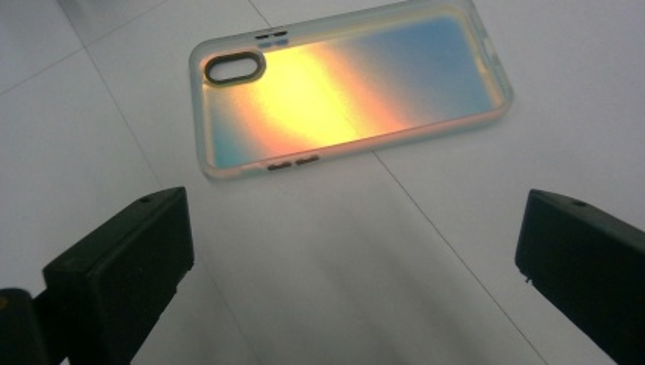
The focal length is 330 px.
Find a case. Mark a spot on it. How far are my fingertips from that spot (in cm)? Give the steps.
Where the fingertips would meet: pixel (347, 207), depth: about 11.2 cm
Case: pixel (343, 84), depth: about 16.8 cm
Ahead = object depth - fingertip depth = 16.8 - 11.2 = 5.6 cm
Right of the fingertips: about 0.2 cm
Down from the fingertips: about -5.8 cm
Total distance = sqrt(ahead^2 + right^2 + down^2) = sqrt(5.6^2 + 0.2^2 + (-5.8)^2) = 8.1 cm
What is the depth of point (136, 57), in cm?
18.3
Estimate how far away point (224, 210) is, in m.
0.15
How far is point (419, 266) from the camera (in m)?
0.14
